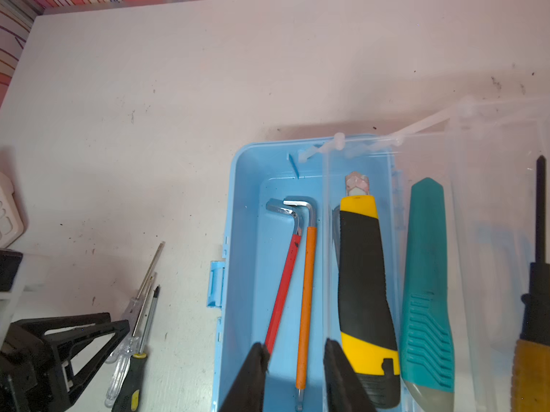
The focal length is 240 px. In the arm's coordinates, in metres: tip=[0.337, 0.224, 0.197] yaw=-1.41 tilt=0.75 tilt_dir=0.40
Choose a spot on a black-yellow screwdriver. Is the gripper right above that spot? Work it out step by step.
Black-yellow screwdriver: at (539, 301)
Spot straight below the gripper: (324, 309)
Offset right in the image ≈ 0.128 m
Offset up in the image ≈ 0.017 m
Image right, in the arm's axes = (cos(yaw), sin(yaw)) = (cos(-1.41), sin(-1.41)) = (0.160, -0.987)
Image up, in the arm's axes = (-sin(yaw), cos(yaw)) = (0.987, 0.160)
Move = offset right × image right + offset up × image up = 0.128 × (0.160, -0.987) + 0.017 × (0.987, 0.160) = (0.037, -0.124) m
Goal = tip + move = (0.337, 0.224) + (0.037, -0.124) = (0.374, 0.100) m
Distance to move = √(0.037² + (-0.124)²) = 0.129 m
Lined up (within 0.02 m)? 0.129 ≥ 0.02, so no
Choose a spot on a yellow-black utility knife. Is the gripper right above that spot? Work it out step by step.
Yellow-black utility knife: at (366, 286)
Spot straight below the gripper: (324, 309)
Offset right in the image ≈ 0.038 m
Offset up in the image ≈ 0.024 m
Image right, in the arm's axes = (cos(yaw), sin(yaw)) = (cos(-1.41), sin(-1.41)) = (0.160, -0.987)
Image up, in the arm's axes = (-sin(yaw), cos(yaw)) = (0.987, 0.160)
Move = offset right × image right + offset up × image up = 0.038 × (0.160, -0.987) + 0.024 × (0.987, 0.160) = (0.030, -0.034) m
Goal = tip + move = (0.337, 0.224) + (0.030, -0.034) = (0.367, 0.190) m
Distance to move = √(0.030² + (-0.034)²) = 0.045 m
Lined up (within 0.02 m)? 0.045 ≥ 0.02, so no
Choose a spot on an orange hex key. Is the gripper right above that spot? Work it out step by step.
Orange hex key: at (305, 301)
Spot straight below the gripper: (324, 309)
Offset right in the image ≈ -0.020 m
Offset up in the image ≈ 0.009 m
Image right, in the arm's axes = (cos(yaw), sin(yaw)) = (cos(-1.41), sin(-1.41)) = (0.160, -0.987)
Image up, in the arm's axes = (-sin(yaw), cos(yaw)) = (0.987, 0.160)
Move = offset right × image right + offset up × image up = -0.020 × (0.160, -0.987) + 0.009 × (0.987, 0.160) = (0.006, 0.021) m
Goal = tip + move = (0.337, 0.224) + (0.006, 0.021) = (0.343, 0.245) m
Distance to move = √(0.006² + 0.021²) = 0.022 m
Lined up (within 0.02 m)? 0.022 ≥ 0.02, so no
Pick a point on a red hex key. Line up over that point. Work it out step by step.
Red hex key: at (280, 293)
Spot straight below the gripper: (324, 309)
Offset right in the image ≈ -0.047 m
Offset up in the image ≈ 0.016 m
Image right, in the arm's axes = (cos(yaw), sin(yaw)) = (cos(-1.41), sin(-1.41)) = (0.160, -0.987)
Image up, in the arm's axes = (-sin(yaw), cos(yaw)) = (0.987, 0.160)
Move = offset right × image right + offset up × image up = -0.047 × (0.160, -0.987) + 0.016 × (0.987, 0.160) = (0.008, 0.049) m
Goal = tip + move = (0.337, 0.224) + (0.008, 0.049) = (0.345, 0.273) m
Distance to move = √(0.008² + 0.049²) = 0.050 m
Already lined up (within 0.02 m)? 0.050 ≥ 0.02, so no
